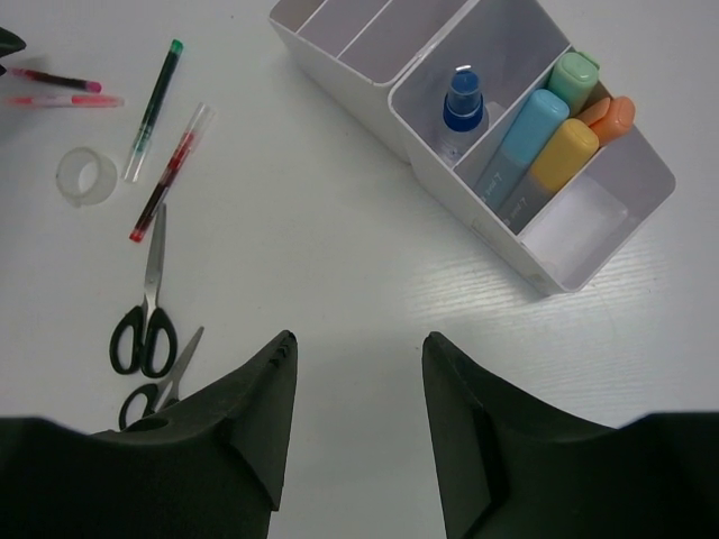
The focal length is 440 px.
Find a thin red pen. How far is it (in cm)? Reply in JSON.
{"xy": [203, 115], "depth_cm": 40.4}
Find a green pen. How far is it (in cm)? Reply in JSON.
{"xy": [140, 146], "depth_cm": 41.2}
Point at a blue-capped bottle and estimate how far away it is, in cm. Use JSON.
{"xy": [465, 120], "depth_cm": 24.9}
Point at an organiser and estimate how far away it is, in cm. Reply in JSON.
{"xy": [385, 56], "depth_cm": 27.4}
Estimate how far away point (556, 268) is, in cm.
32.6
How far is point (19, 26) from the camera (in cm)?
46.0
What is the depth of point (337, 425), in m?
0.351
